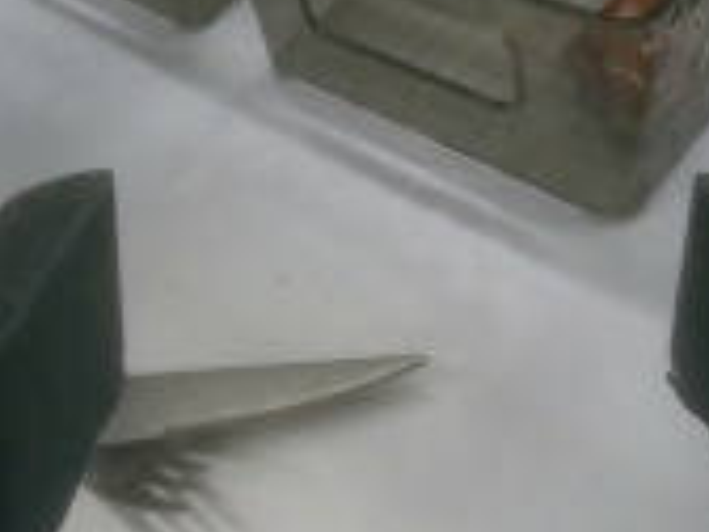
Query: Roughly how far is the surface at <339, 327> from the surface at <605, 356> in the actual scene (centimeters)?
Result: 7.4
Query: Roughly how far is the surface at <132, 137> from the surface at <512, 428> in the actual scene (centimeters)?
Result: 17.7
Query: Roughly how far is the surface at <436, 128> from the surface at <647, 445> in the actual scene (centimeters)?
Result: 11.8
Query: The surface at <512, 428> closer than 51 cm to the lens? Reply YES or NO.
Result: YES
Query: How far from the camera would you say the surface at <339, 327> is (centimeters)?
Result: 27.0
